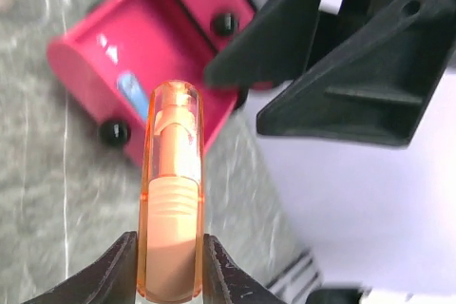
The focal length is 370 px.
How wide does the orange-capped marker near (170, 242) measure? Answer in a sentence. My estimate is 23 mm.
The orange-capped marker near (170, 242): how long? Answer in a sentence. It's about 87 mm long.
depth from camera for the orange-capped marker near (170, 242)
Tell me briefly. Close to 138 mm.
